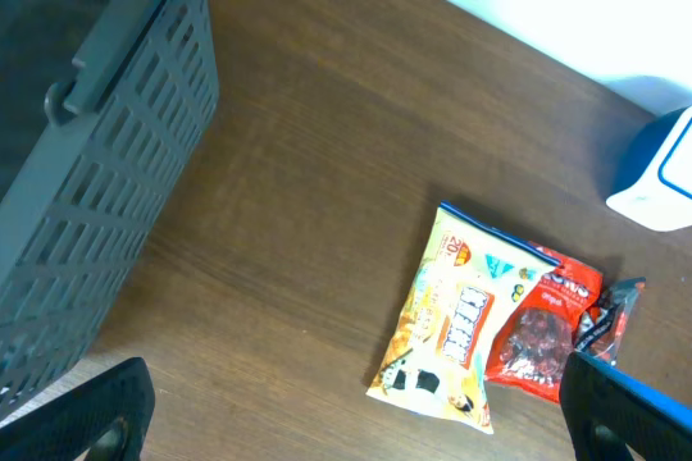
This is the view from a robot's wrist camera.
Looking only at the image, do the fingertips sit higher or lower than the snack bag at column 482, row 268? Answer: In the image, the fingertips appear lower than the snack bag at column 482, row 268.
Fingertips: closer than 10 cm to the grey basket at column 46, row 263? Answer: no
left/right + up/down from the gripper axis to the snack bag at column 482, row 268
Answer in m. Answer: Aligning the claw with the snack bag at column 482, row 268 in the gripper's frame takes 0.126 m right and 0.153 m down.
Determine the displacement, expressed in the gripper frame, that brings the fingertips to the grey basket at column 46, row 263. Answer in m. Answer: Move the gripper 0.180 m left, 0.048 m down and 0.133 m forward.
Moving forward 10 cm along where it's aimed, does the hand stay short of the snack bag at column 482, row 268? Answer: yes
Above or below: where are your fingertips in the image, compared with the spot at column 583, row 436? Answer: In the image, the fingertips are above the spot at column 583, row 436.
